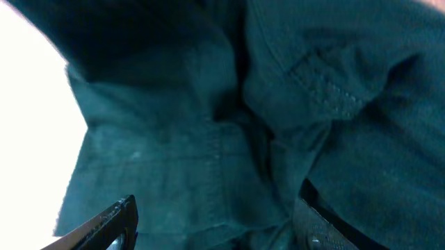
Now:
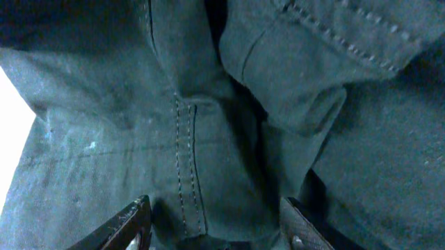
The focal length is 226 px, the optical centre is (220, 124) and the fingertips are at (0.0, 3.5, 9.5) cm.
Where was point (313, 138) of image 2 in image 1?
[308, 154]
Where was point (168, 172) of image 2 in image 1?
[200, 177]
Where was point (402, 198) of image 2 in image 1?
[369, 199]
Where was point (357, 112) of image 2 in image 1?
[339, 138]
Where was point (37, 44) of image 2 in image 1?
[103, 78]
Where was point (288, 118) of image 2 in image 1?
[290, 139]
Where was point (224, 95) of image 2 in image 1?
[245, 121]
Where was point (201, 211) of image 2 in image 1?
[224, 207]
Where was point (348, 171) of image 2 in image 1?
[333, 179]
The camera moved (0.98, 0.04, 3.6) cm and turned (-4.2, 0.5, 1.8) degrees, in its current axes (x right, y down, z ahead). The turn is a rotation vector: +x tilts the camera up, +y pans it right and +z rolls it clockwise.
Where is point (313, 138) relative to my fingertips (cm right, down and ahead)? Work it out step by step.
Same point in image 1: (308, 154)
Lens distortion: small
With the camera's turn undone = (308, 154) rotated by (4.2, -0.5, -1.8) degrees = (306, 134)
Parallax in x = 306 − 313 = -7 px, too small to triangulate
Estimated depth ≈ 8.3 cm
Right of the camera = (x − centre x) × depth / focal length = (313 − 220) × 8.3 / 226 = 3.4 cm
Down from the camera = (y − centre y) × depth / focal length = (138 − 124) × 8.3 / 226 = 0.5 cm
From the fingertips = (right, down, depth) − fingertips = (3.4, 0.5, 8.3) − (0.0, 3.5, 9.5) = (3.4, -3.0, -1.2) cm
Between the fingers? no
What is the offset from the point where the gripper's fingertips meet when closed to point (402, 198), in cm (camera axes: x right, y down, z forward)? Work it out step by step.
Same point in image 1: (369, 199)
Lens distortion: small
With the camera's turn undone = (369, 199) rotated by (4.2, -0.5, -1.8) degrees = (365, 176)
Parallax in x = 365 − 402 = -37 px
Pixels from centre = 365 − 220 = 145 px
Depth = (focal length × move right − pixels from centre × move ahead) / parallax = (226 × 0.98 − 145 × 3.6) / (-37) = (221.48 − 522) / (-37) = -300.52 / (-37) = 8.1 cm
Right of the camera = (x − centre x) × depth / focal length = (402 − 220) × 8.1 / 226 = 6.5 cm
Down from the camera = (y − centre y) × depth / focal length = (198 − 124) × 8.1 / 226 = 2.7 cm
From the fingertips = (right, down, depth) − fingertips = (6.5, 2.7, 8.1) − (0.0, 3.5, 9.5) = (6.5, -0.8, -1.4) cm
Between the fingers? no
